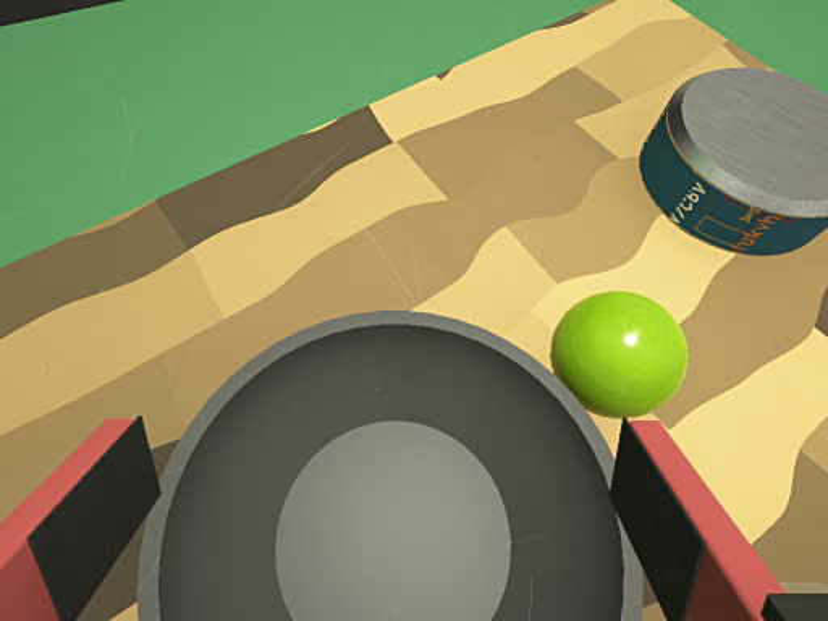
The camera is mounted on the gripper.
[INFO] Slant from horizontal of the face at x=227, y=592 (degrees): 48
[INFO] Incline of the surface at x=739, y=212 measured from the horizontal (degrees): 90
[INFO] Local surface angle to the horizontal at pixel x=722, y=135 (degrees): 0
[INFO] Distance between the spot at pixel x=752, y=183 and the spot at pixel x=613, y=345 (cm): 10
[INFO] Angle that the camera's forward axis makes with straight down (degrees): 28
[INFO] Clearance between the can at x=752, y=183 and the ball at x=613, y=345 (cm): 6
